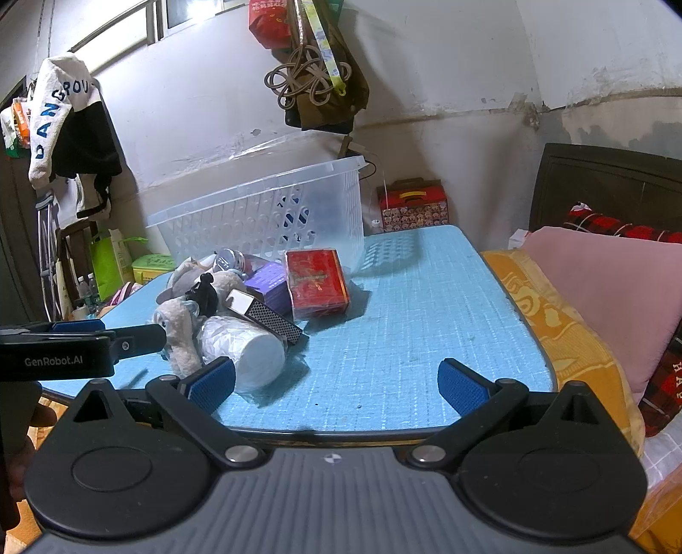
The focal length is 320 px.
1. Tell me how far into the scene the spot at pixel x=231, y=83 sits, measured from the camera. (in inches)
I'd say 41.6 in.
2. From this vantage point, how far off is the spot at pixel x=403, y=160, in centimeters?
Roughly 116.3 cm.
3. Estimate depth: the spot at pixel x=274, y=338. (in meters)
The depth is 0.206 m.
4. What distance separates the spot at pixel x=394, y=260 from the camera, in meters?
Estimated at 0.386 m.
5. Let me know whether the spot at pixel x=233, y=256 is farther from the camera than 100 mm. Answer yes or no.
Yes
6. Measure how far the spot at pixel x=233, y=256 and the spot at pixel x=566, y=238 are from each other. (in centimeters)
82.6 cm or so.
